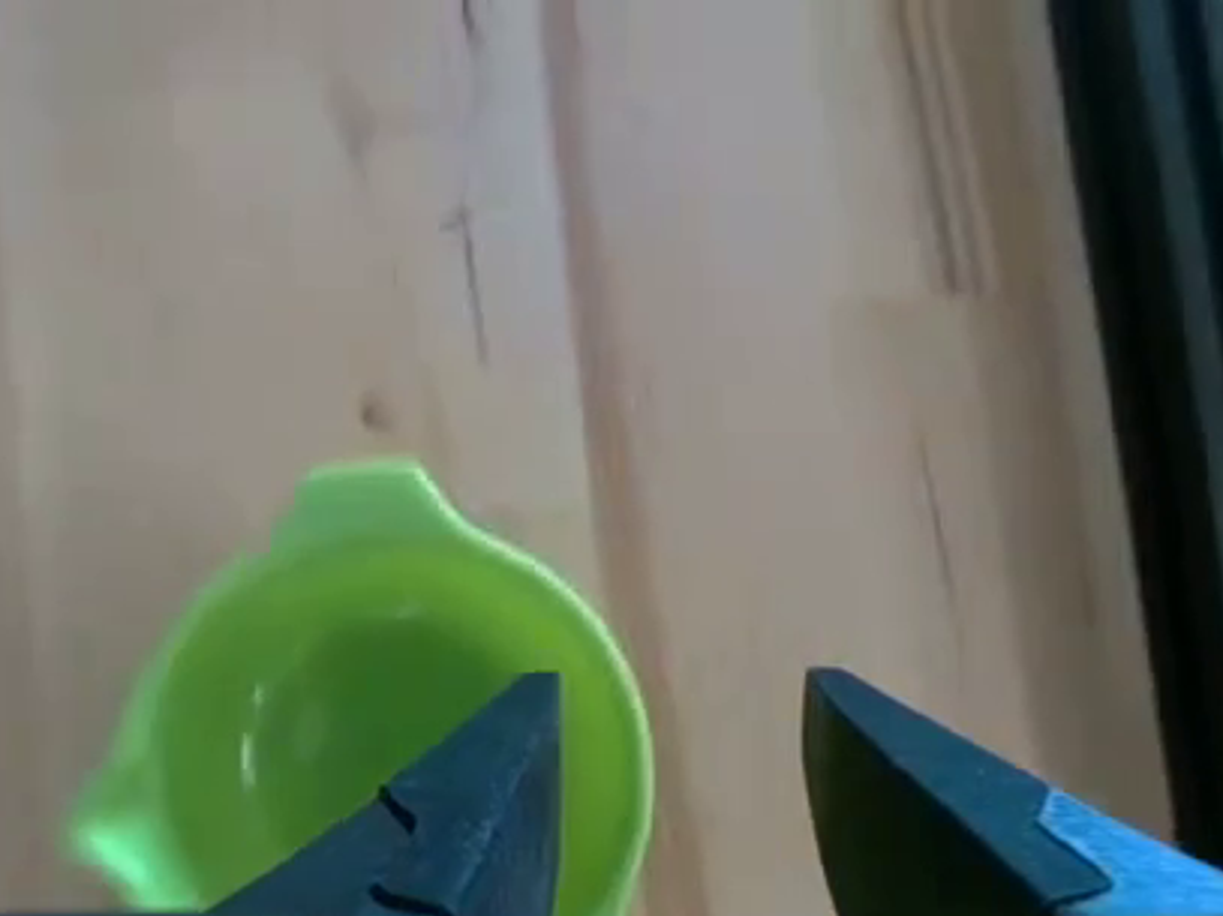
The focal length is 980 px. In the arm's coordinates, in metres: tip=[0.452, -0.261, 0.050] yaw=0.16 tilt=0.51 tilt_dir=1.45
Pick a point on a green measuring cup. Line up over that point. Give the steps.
Green measuring cup: at (359, 632)
Spot straight below the gripper: (663, 701)
Error right in the picture ≈ -0.039 m
Error up in the picture ≈ 0.009 m
Picture right, in the arm's axes = (cos(yaw), sin(yaw)) = (cos(0.16), sin(0.16)) = (0.987, 0.159)
Picture up, in the arm's axes = (-sin(yaw), cos(yaw)) = (-0.159, 0.987)
Move = error right × picture right + error up × picture up = -0.039 × (0.987, 0.159) + 0.009 × (-0.159, 0.987) = (-0.040, 0.003) m
New position = tip + move = (0.452, -0.261) + (-0.040, 0.003) = (0.412, -0.258) m
Length of the move = √((-0.040)² + 0.003²) = 0.040 m
Lined up before the move (within 0.02 m)? 0.040 ≥ 0.02, so no
